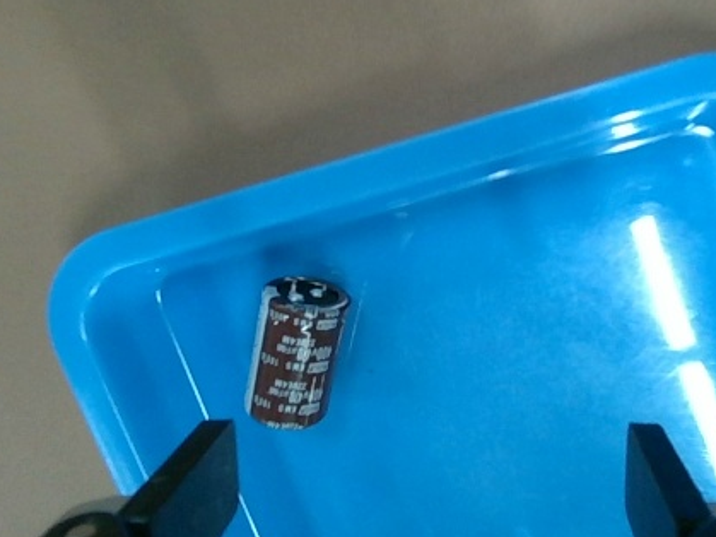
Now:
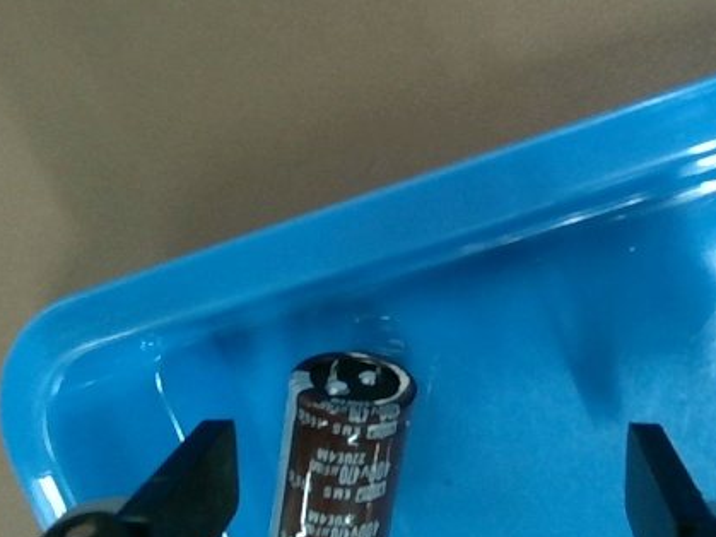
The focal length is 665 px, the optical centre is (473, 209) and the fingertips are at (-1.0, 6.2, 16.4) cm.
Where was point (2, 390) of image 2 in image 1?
[51, 299]
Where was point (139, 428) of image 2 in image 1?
[145, 330]
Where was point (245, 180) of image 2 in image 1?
[228, 153]
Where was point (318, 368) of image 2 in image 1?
[282, 285]
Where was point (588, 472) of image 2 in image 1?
[468, 363]
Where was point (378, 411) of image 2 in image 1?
[324, 311]
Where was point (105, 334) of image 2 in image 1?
[128, 260]
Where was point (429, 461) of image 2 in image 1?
[358, 354]
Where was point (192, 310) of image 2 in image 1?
[192, 243]
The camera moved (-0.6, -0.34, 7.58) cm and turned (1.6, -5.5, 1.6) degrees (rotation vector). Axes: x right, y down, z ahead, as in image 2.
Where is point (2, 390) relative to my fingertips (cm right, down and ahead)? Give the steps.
In image 1: (51, 299)
Lens distortion: small
Corrected for the turn = (51, 299) rotated by (-1.6, 5.5, -1.6) degrees = (137, 323)
Disparity in x = 137 - 2 = 135 px
Pixels from centre = 137 - 473 = -336 px
Depth = (focal length · move right - pixels from centre · move ahead) / disparity = (665 · (-0.6) - (-336) · 7.58) / 135 = (-399 - (-2546.88)) / 135 = 2147.88 / 135 = 15.9 cm
Right of the camera ≈ -11.4 cm
Down from the camera ≈ 4.4 cm
From the fingertips = (right, down, depth) - fingertips = (-11.4, 4.4, 15.9) - (-1.0, 6.2, 16.4) = (-10.4, -1.8, -0.5) cm
Would closing now pinch that exact spot? no
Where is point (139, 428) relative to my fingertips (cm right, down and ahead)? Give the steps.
In image 1: (145, 330)
Lens distortion: small
Corrected for the turn = (145, 330) rotated by (-1.6, 5.5, -1.6) degrees = (223, 352)
Disparity in x = 223 - 139 = 84 px
Pixels from centre = 223 - 473 = -250 px
Depth = (focal length · move right - pixels from centre · move ahead) / disparity = (665 · (-0.6) - (-250) · 7.58) / 84 = (-399 - (-1895)) / 84 = 1496 / 84 = 17.8 cm
Right of the camera ≈ -9.0 cm
Down from the camera ≈ 6.0 cm
From the fingertips = (right, down, depth) - fingertips = (-9.0, 6.0, 17.8) - (-1.0, 6.2, 16.4) = (-8.0, -0.2, 1.4) cm
Would closing now pinch that exact spot? no
